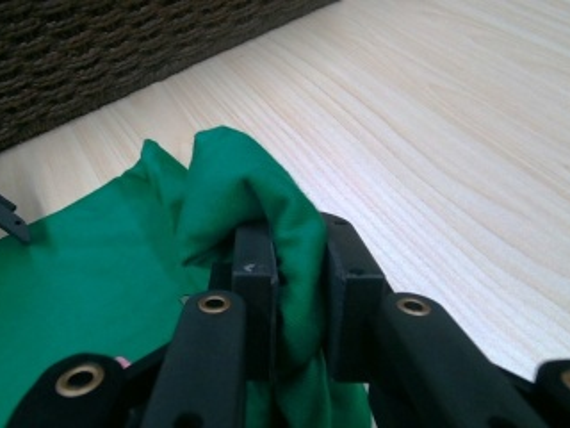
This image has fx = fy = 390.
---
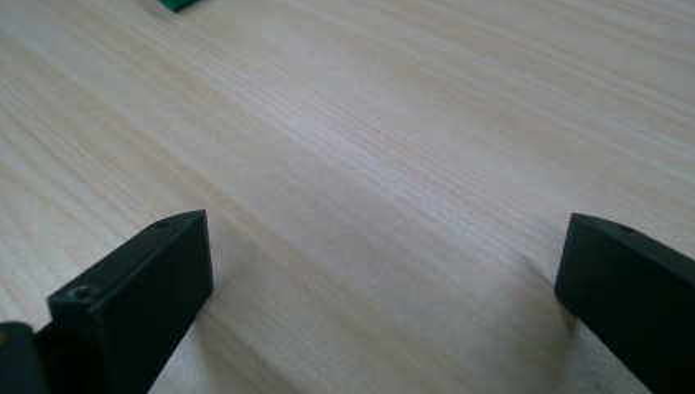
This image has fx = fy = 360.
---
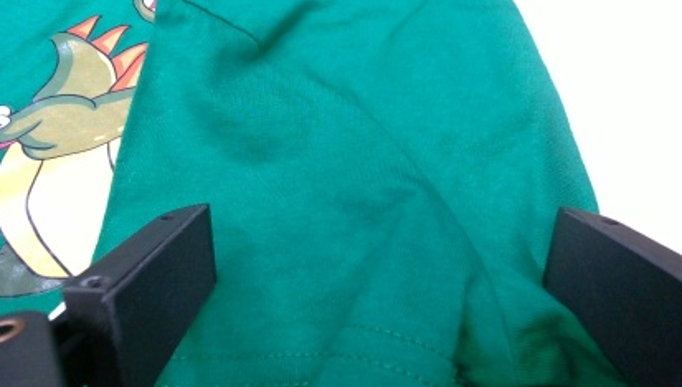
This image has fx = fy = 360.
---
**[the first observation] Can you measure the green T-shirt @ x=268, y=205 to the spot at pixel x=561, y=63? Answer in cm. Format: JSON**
{"value_cm": 30.5}

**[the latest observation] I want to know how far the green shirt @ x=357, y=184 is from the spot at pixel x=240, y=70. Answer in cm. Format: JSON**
{"value_cm": 5.8}

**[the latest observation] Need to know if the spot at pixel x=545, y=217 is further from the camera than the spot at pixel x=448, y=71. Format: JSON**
{"value": false}

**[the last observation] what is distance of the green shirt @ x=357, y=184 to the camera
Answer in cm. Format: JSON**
{"value_cm": 9.7}

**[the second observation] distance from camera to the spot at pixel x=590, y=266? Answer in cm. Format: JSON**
{"value_cm": 7.3}

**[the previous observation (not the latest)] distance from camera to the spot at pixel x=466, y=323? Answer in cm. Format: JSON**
{"value_cm": 9.3}

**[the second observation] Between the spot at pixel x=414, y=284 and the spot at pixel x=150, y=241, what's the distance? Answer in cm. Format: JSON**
{"value_cm": 6.5}

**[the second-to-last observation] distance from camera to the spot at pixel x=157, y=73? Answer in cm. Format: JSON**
{"value_cm": 13.3}

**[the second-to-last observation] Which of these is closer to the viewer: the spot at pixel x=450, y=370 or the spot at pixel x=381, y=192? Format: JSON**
{"value": "spot at pixel x=450, y=370"}

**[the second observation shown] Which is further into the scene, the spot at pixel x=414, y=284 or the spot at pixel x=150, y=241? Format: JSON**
{"value": "spot at pixel x=414, y=284"}

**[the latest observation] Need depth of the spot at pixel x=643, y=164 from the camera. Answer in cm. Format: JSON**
{"value_cm": 11.5}

